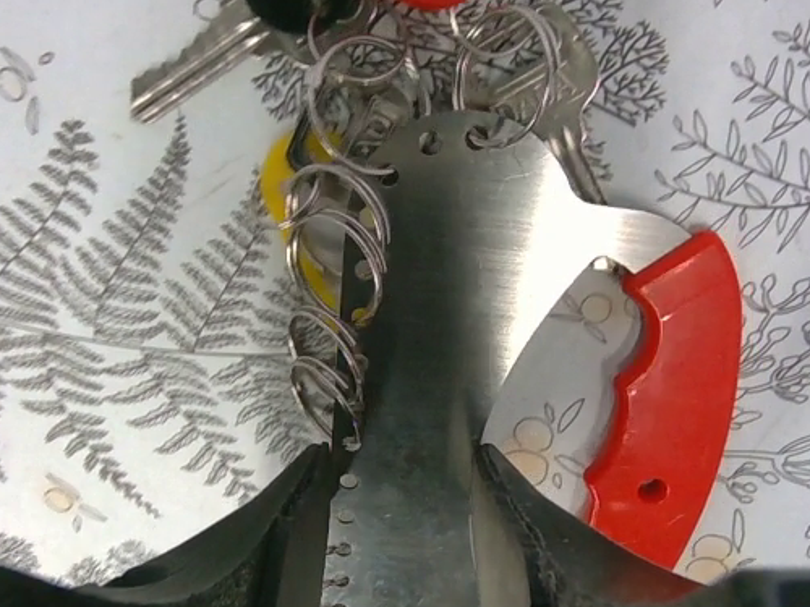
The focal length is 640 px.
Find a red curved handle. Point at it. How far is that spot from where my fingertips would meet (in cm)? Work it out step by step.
Where the fingertips would meet: pixel (402, 458), depth: about 14.9 cm
Red curved handle: pixel (650, 478), depth: about 14.5 cm
Forward = object depth - fingertip depth = 14.5 - 14.9 = -0.4 cm
Right of the fingertips: about 5.7 cm
Down from the fingertips: about 0.4 cm
Straight-line distance = sqrt(forward^2 + right^2 + down^2) = sqrt((-0.4)^2 + 5.7^2 + 0.4^2) = 5.7 cm
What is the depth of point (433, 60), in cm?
11.8
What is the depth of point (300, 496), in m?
0.11
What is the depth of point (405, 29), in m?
0.12
